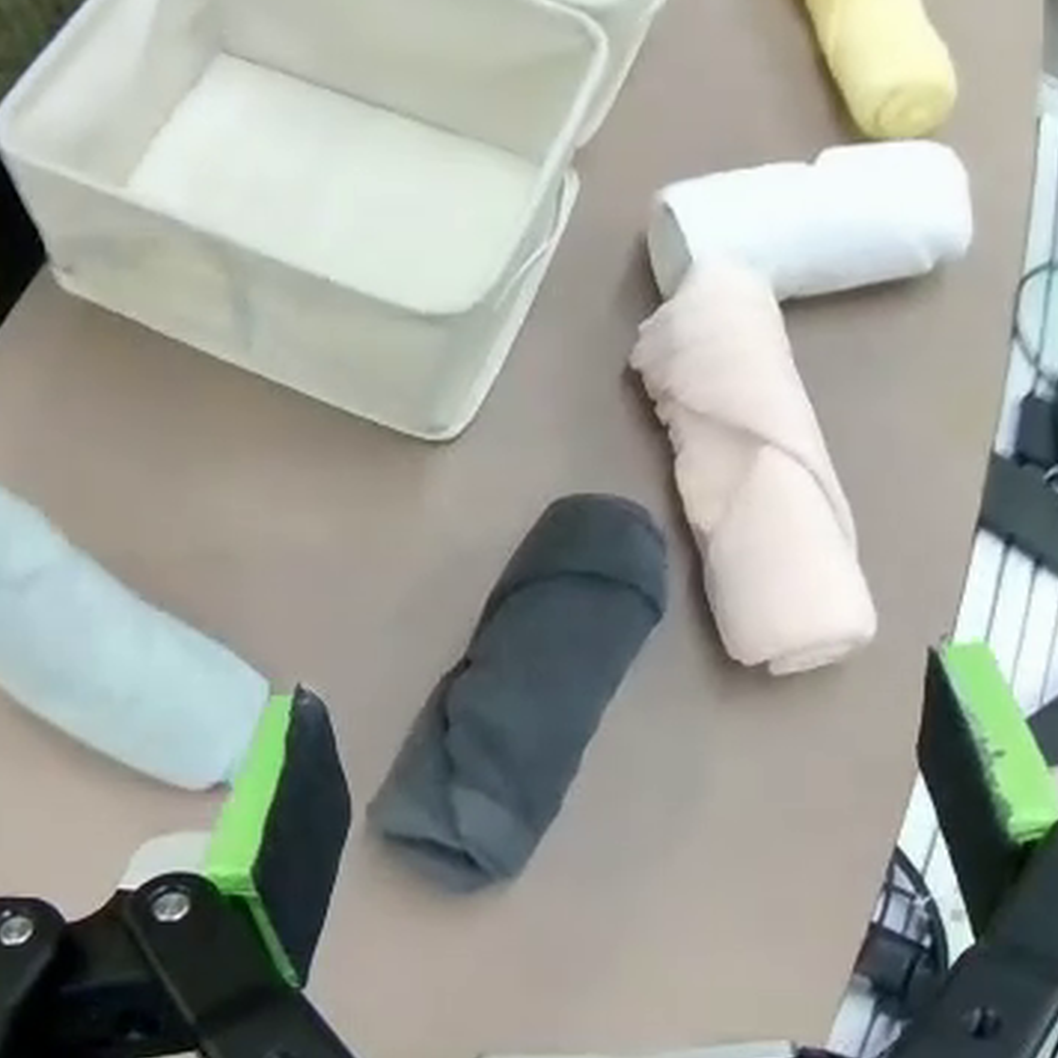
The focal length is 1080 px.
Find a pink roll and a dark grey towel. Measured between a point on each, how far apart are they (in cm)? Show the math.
Pink roll: at (768, 509), depth: about 53.6 cm
Dark grey towel: at (471, 797), depth: about 45.2 cm
Gap across the image: about 19.0 cm
Depth gap = 53.6 - 45.2 = 8.4 cm
Distance = sqrt(gap across the image^2 + depth gap^2) = sqrt(19.0^2 + 8.4^2) = 20.8 cm
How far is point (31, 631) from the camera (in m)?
0.429
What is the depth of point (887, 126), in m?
0.713
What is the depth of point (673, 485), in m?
0.615
